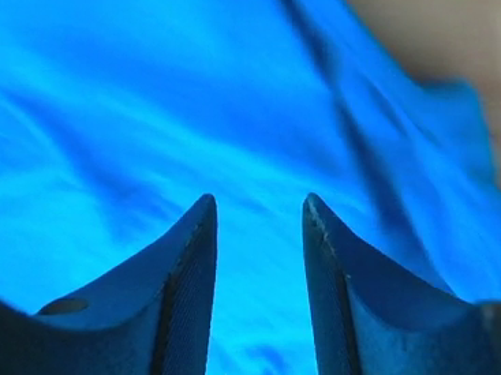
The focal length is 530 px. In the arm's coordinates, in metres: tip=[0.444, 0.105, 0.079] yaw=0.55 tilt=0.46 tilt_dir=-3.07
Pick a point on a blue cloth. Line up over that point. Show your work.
Blue cloth: pixel (98, 33)
Where the gripper would land: (319, 111)
Gap right in the image ≈ -0.091 m
Gap up in the image ≈ 0.012 m
Image right, in the arm's axes = (cos(yaw), sin(yaw)) = (cos(0.55), sin(0.55)) = (0.853, 0.523)
Image up, in the arm's axes = (-sin(yaw), cos(yaw)) = (-0.523, 0.853)
Move = gap right * image right + gap up * image up = -0.091 * (0.853, 0.523) + 0.012 * (-0.523, 0.853) = (-0.084, -0.037) m
New position = tip + move = (0.444, 0.105) + (-0.084, -0.037) = (0.360, 0.068) m
Distance to move = sqrt((-0.084)^2 + (-0.037)^2) = 0.092 m
Lined up before moving (within 0.02 m)? 0.092 >= 0.02, so no
